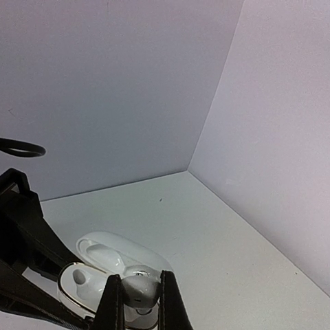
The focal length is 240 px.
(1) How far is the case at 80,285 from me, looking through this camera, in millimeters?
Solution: 100
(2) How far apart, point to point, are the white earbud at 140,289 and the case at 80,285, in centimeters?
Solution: 3.4
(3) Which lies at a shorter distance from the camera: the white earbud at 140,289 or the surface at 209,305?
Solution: white earbud at 140,289
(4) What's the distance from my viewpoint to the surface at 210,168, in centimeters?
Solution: 76.9
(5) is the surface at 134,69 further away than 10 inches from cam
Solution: Yep.
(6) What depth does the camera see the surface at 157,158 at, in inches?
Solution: 27.4
